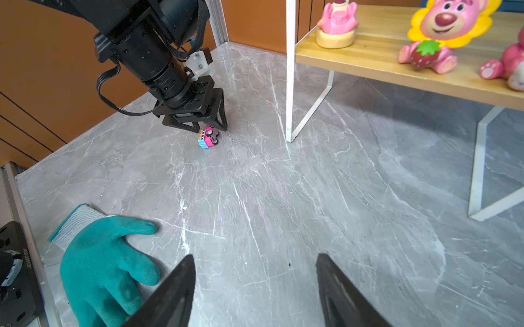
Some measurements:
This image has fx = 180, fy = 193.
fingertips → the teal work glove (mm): 286
